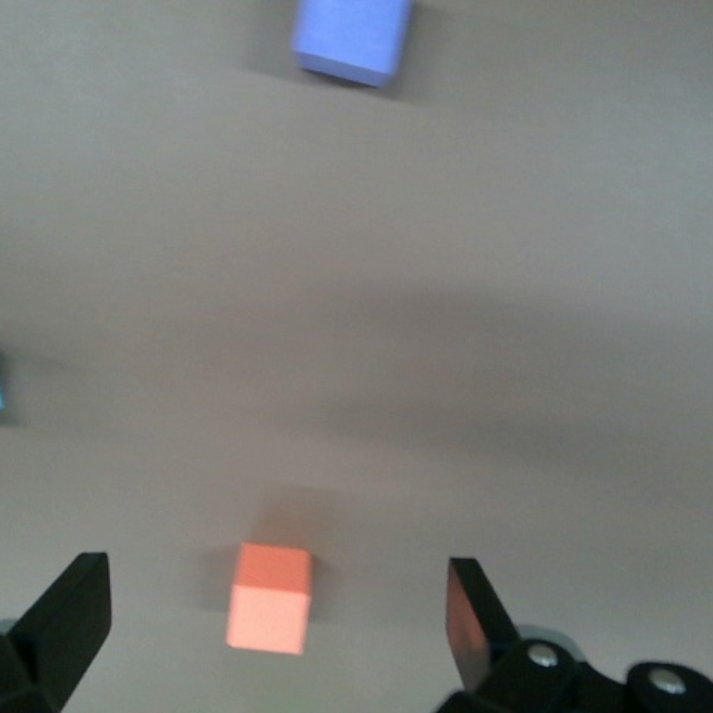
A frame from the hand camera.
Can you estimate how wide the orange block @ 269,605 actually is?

6.3 centimetres

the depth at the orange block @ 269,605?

47.2 centimetres

